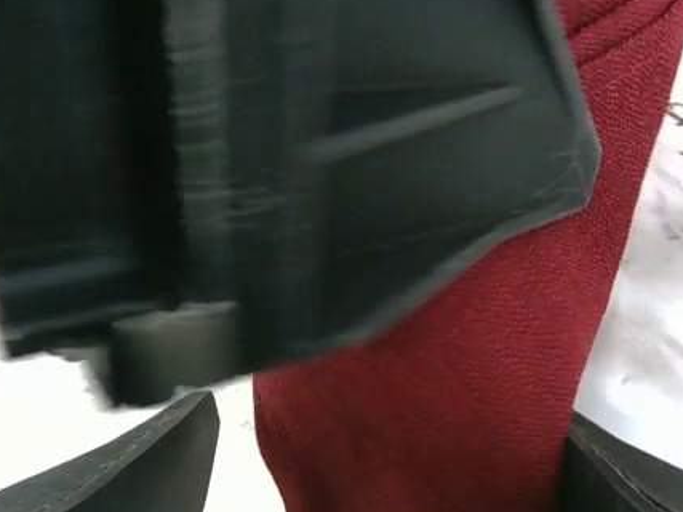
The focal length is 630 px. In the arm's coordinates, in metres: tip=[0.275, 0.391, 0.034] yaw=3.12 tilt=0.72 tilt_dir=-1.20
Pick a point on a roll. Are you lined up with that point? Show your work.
Roll: pixel (453, 468)
Spot straight below the gripper: (367, 408)
Offset right in the image ≈ 0.027 m
Offset up in the image ≈ 0.001 m
Image right, in the arm's axes = (cos(yaw), sin(yaw)) = (cos(3.12), sin(3.12)) = (-1.000, 0.022)
Image up, in the arm's axes = (-sin(yaw), cos(yaw)) = (-0.022, -1.000)
Move = offset right × image right + offset up × image up = 0.027 × (-1.000, 0.022) + 0.001 × (-0.022, -1.000) = (-0.027, 0.000) m
Goal = tip + move = (0.275, 0.391) + (-0.027, 0.000) = (0.248, 0.391) m
Distance to move = √((-0.027)² + 0.000²) = 0.027 m
Lined up (within 0.02 m)? 0.027 ≥ 0.02, so no
